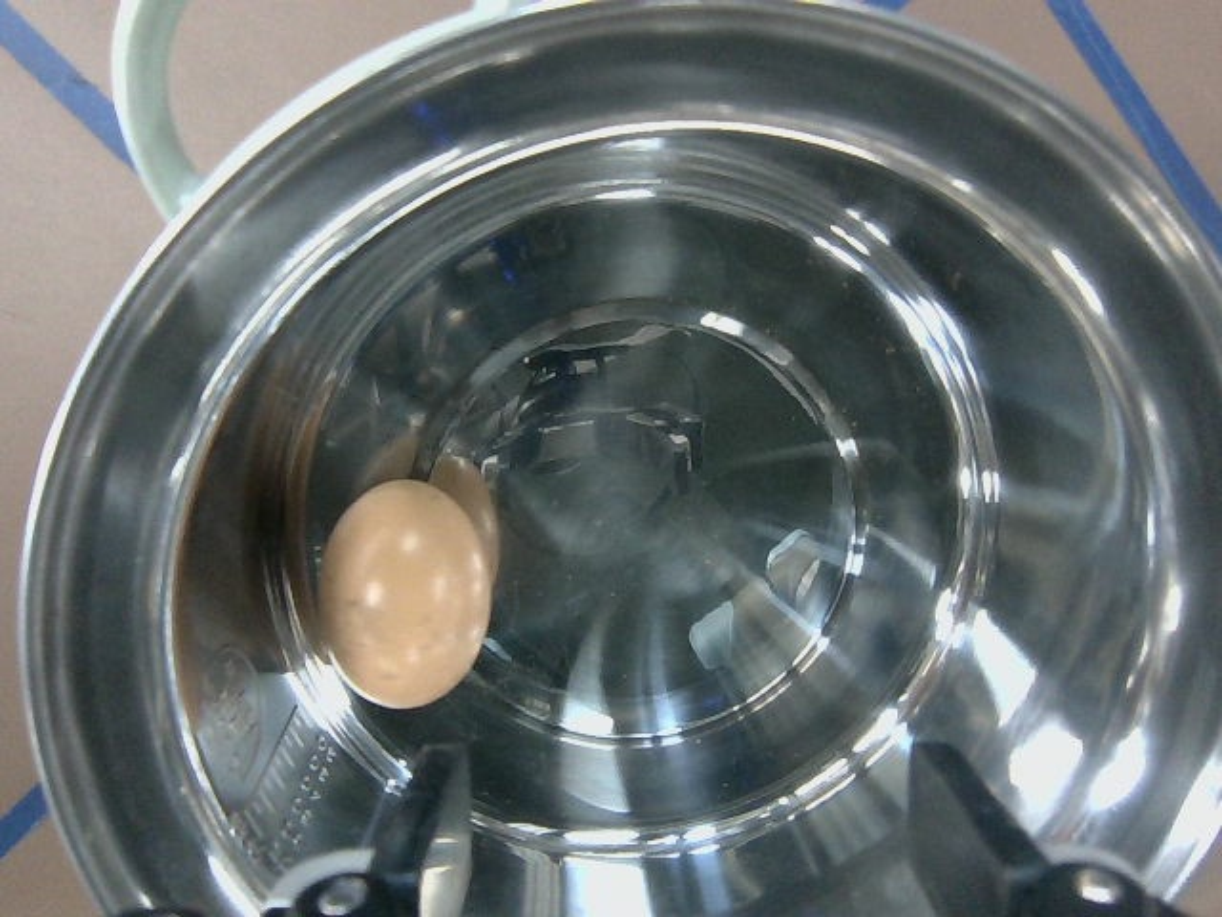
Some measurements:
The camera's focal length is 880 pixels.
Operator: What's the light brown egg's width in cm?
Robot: 4.5 cm
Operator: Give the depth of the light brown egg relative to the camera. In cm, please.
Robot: 22.8 cm
